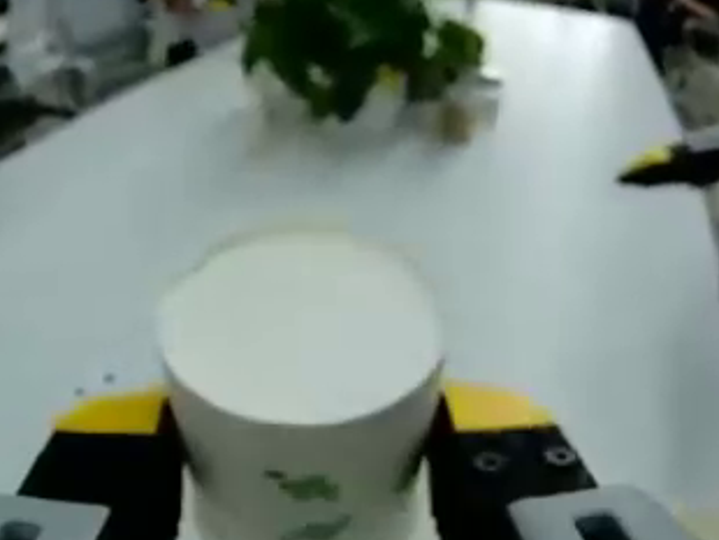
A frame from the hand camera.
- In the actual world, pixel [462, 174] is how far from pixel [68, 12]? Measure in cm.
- Roughly 232.6 centimeters
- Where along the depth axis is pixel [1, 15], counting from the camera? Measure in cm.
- Roughly 249.0 centimeters
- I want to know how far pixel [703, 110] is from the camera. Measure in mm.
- Roughly 2392 millimeters
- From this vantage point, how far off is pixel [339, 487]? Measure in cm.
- Roughly 8.2 centimeters
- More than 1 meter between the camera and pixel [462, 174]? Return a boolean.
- False
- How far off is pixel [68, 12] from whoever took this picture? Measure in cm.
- Roughly 193.2 centimeters
